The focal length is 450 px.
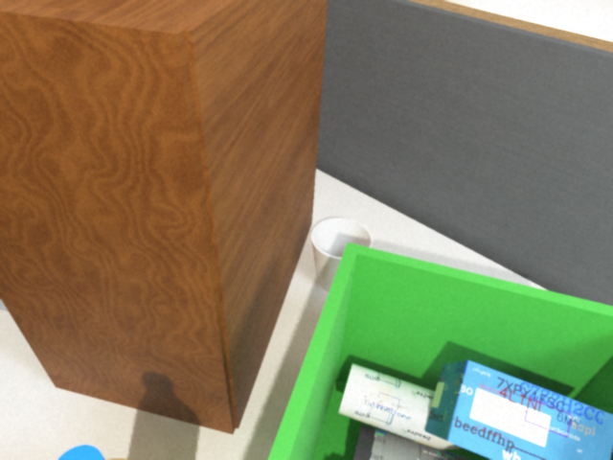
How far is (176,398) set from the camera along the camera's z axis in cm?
47.3

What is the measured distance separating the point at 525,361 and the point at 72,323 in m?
0.433

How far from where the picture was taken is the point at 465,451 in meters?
0.492

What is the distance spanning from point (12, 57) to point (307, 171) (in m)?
0.422

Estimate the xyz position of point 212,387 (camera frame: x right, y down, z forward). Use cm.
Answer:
(-9.3, 15.5, 43.9)

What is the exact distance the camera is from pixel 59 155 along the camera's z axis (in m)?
0.288

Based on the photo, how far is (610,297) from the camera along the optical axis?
0.641 metres

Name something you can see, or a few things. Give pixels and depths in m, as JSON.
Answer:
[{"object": "bottle", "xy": [390, 405], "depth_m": 0.432}, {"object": "cup", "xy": [334, 244], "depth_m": 0.682}]

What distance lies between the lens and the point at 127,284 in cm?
36.1

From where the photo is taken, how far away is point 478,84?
62.4 centimetres

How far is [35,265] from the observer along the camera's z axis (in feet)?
1.231

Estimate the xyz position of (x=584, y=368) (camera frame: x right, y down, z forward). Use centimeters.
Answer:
(25.6, 12.7, 41.1)

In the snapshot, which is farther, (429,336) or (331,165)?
(331,165)

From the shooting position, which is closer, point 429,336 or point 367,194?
point 429,336

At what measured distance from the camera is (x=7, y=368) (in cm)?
54.7

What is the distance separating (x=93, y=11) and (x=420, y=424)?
41.9 cm

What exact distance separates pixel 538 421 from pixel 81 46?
408 millimetres

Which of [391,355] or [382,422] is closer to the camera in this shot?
[382,422]
